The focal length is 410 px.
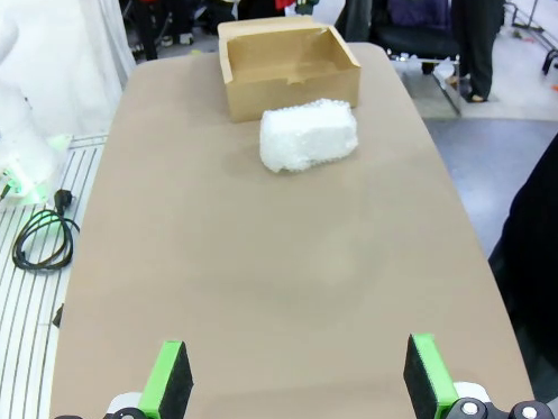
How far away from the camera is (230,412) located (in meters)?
0.412

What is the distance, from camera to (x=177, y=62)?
908mm

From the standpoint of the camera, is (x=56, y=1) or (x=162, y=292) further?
(x=56, y=1)

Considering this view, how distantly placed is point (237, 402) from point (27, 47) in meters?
1.883

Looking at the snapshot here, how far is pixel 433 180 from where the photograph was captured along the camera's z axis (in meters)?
0.626

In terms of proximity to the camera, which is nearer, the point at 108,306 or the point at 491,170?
the point at 108,306

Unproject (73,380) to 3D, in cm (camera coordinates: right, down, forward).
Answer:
(-25.9, 20.9, 43.5)

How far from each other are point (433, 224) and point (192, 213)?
0.356m

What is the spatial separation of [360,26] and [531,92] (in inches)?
53.54

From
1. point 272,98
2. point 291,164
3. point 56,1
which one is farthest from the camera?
point 56,1

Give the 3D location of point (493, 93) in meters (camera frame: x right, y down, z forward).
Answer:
(1.401, -0.780, 2.371)

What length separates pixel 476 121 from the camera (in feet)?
7.109

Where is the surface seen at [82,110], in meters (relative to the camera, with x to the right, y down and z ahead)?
(-1.000, -0.512, 1.886)

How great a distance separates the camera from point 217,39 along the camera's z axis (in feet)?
9.144

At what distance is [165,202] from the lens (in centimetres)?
61.9

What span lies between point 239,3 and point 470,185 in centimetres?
142.3

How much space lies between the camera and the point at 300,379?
435mm

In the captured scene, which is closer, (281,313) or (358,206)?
(281,313)

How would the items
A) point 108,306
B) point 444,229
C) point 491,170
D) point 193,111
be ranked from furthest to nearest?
point 491,170 > point 193,111 > point 444,229 > point 108,306

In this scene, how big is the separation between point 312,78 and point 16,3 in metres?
1.575

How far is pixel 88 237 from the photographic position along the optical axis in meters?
0.582

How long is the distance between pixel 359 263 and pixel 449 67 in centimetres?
245.8

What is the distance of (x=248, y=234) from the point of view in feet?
1.875
